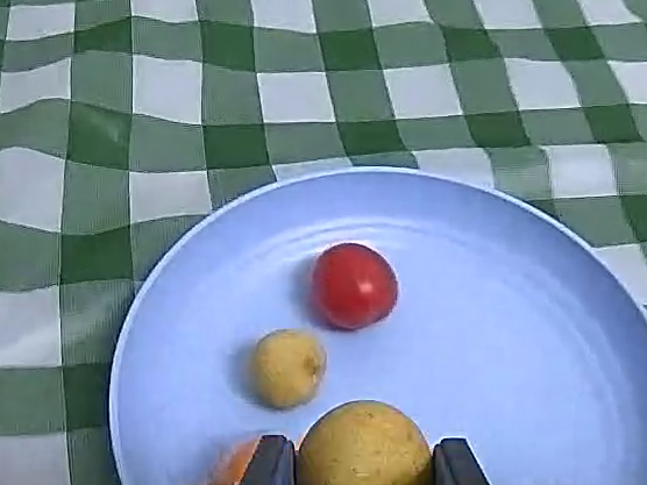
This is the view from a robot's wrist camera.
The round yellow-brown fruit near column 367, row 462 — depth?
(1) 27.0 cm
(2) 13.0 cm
(2)
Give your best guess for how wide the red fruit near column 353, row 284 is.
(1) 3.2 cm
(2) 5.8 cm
(1)
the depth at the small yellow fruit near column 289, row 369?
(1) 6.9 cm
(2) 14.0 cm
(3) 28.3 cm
(3)
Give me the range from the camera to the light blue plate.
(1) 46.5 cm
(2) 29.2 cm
(2)
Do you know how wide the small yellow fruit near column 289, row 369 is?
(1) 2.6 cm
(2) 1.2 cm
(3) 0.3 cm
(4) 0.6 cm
(1)
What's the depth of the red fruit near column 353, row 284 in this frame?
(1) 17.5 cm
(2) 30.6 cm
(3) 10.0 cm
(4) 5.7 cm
(2)
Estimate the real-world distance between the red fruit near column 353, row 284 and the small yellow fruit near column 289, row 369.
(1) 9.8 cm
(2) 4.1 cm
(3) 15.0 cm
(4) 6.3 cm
(2)
